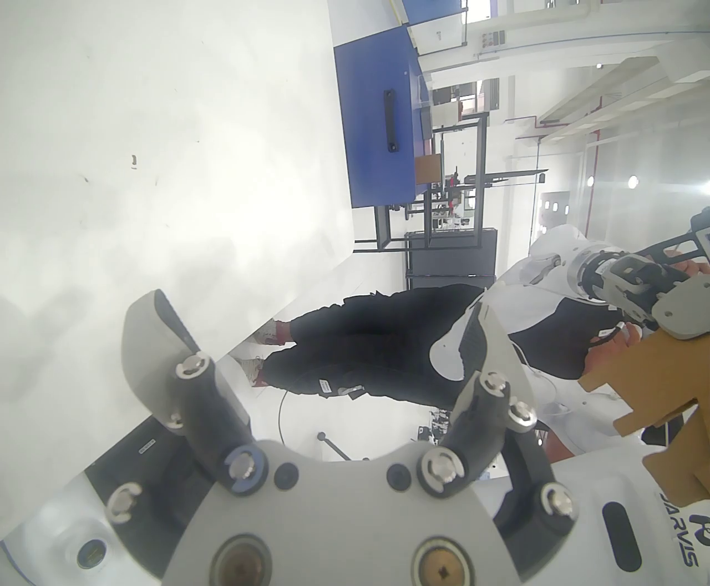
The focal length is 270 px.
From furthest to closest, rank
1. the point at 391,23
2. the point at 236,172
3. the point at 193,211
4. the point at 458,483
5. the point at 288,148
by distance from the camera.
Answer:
the point at 391,23, the point at 288,148, the point at 236,172, the point at 193,211, the point at 458,483

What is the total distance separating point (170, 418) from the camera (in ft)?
0.240

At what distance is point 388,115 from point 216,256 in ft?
1.917

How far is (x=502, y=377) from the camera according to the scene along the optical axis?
0.281 feet

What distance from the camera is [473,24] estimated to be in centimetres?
423.1

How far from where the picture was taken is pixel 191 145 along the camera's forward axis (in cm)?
26.1

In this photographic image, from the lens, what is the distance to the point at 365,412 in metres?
2.806

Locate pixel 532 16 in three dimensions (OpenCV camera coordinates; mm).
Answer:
(3073, -4527, 3850)

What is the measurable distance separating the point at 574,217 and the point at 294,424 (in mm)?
7218

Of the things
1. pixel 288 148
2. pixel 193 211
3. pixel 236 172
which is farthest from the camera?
pixel 288 148

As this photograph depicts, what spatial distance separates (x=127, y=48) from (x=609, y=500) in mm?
659

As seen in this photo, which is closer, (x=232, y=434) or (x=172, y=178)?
(x=232, y=434)

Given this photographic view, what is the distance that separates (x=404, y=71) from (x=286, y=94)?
14.82 inches

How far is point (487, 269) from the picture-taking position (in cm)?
445.3

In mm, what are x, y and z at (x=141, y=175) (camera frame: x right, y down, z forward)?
(-175, -100, 218)

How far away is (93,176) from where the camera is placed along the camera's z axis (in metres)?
0.186

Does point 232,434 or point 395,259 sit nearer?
point 232,434

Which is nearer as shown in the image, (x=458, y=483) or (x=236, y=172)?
(x=458, y=483)

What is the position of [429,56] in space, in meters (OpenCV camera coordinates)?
(1.579, -4.447, 4.757)

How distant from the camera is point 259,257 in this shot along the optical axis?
36.5 cm

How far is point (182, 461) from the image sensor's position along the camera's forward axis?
0.230ft

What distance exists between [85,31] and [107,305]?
0.207 meters

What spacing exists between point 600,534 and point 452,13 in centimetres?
597.4
